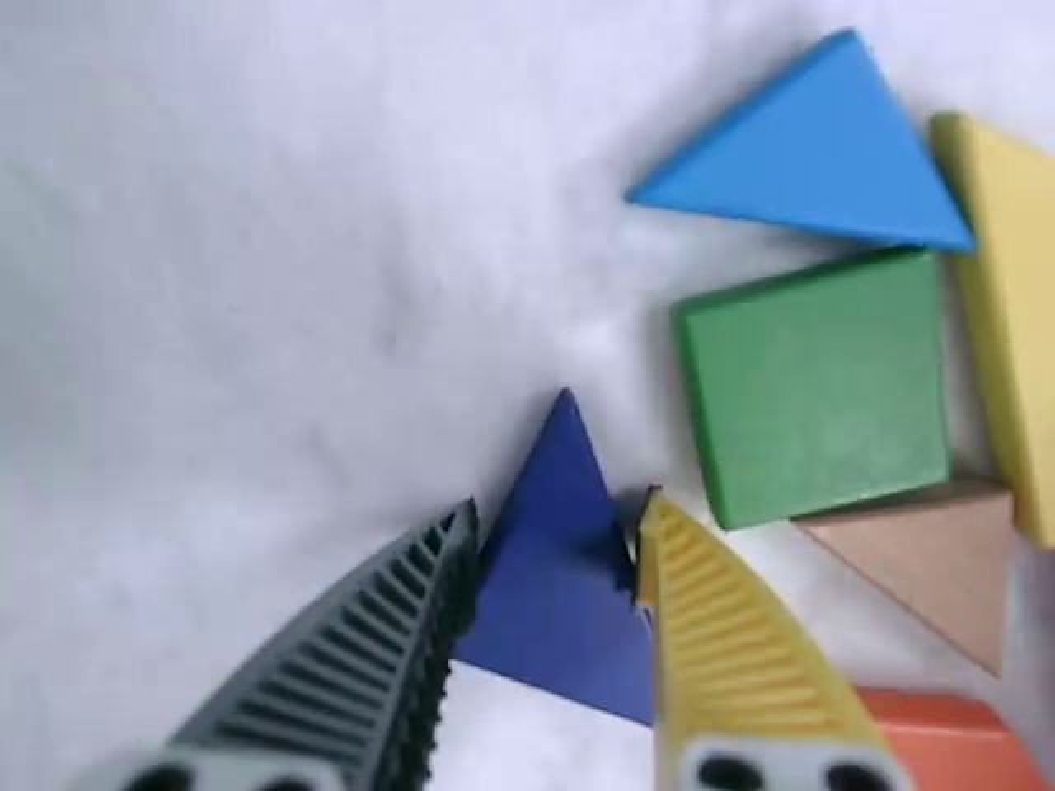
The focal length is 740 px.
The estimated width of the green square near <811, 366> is three centimetres.
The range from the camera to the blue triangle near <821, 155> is nine centimetres.
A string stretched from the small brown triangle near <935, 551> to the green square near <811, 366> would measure four centimetres.
